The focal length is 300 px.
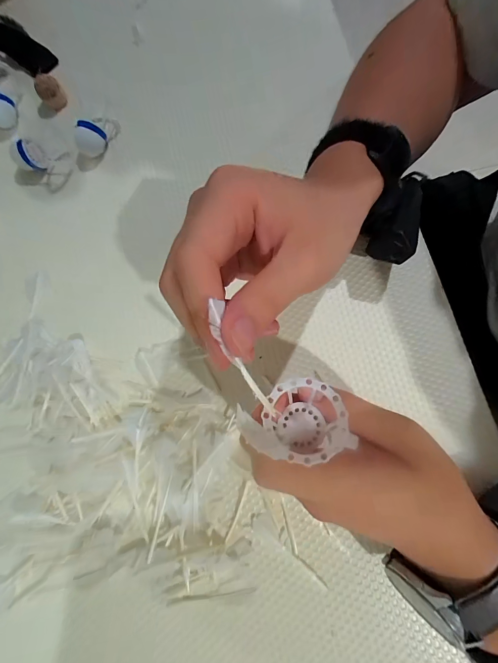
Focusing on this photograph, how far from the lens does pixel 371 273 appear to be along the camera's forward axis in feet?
0.890

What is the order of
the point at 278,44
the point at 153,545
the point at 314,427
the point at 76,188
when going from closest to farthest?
the point at 314,427 → the point at 153,545 → the point at 76,188 → the point at 278,44

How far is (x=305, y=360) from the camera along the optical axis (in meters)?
0.258

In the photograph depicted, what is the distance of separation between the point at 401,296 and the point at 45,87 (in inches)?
15.98

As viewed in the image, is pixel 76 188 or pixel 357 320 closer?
pixel 357 320

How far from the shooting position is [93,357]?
0.265 m

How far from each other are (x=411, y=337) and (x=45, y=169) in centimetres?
38.6

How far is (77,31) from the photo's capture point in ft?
1.122

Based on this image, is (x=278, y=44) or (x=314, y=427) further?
(x=278, y=44)

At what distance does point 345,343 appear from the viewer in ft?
0.855

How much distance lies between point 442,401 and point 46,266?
0.374m

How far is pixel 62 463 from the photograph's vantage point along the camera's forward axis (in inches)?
9.39

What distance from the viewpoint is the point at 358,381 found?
25.2cm

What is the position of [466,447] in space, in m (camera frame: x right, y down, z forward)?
(0.174, 0.093, 0.237)

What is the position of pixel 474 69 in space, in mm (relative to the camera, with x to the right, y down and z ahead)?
(194, -225, 255)

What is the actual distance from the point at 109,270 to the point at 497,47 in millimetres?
368

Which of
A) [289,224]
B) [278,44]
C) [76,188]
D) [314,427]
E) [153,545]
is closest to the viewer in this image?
[289,224]

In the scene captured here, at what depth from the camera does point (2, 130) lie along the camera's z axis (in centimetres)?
31.1

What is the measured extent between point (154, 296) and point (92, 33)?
329 millimetres

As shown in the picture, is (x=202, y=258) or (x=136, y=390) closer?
(x=202, y=258)

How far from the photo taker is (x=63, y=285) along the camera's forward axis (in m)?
0.275

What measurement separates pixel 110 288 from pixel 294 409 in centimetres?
20.4

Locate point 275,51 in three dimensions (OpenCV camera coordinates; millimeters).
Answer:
(40, -420, 446)
